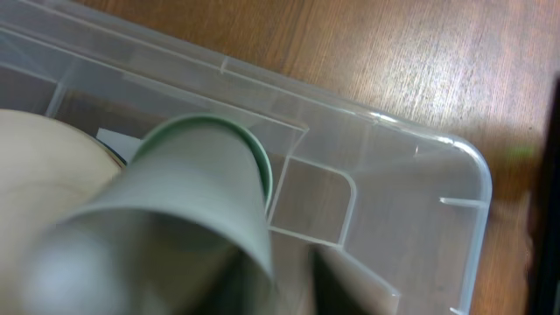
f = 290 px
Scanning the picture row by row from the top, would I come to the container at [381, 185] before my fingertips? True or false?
true

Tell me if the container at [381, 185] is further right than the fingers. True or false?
true

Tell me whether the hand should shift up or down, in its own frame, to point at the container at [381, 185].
down

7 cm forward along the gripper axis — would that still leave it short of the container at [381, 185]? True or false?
true

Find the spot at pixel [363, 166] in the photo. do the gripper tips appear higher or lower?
lower

